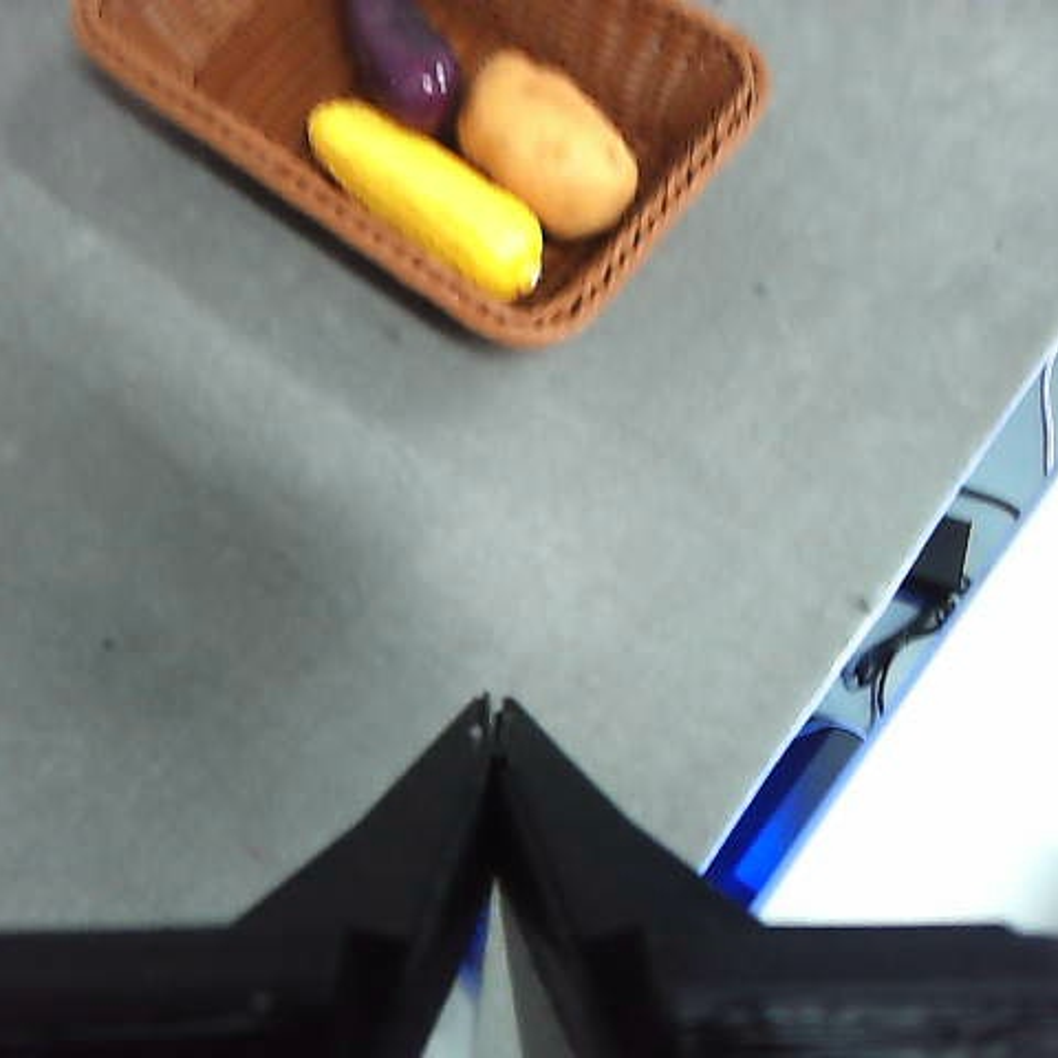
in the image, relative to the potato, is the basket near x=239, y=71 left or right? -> left
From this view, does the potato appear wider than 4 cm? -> Yes.
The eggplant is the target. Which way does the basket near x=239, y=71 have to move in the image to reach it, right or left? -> right
